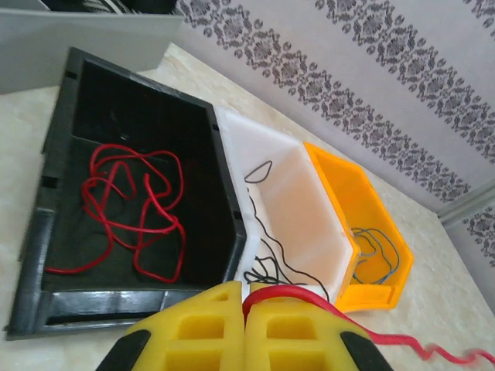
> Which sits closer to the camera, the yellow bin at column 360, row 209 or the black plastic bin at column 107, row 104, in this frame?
The black plastic bin.
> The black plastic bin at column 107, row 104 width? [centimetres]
12 cm or so.
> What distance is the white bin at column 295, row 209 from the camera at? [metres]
Approximately 0.33 m.
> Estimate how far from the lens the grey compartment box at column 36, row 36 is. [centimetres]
About 23 cm.
